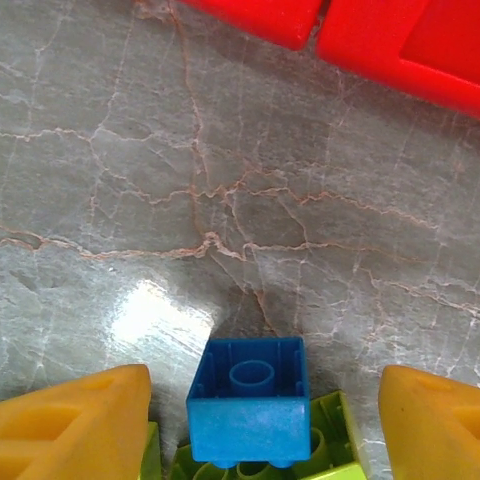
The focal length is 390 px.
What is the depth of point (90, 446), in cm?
6.3
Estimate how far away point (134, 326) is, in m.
0.129
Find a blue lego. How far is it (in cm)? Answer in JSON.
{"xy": [248, 397], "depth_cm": 9.9}
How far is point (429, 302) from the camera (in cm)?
12.3
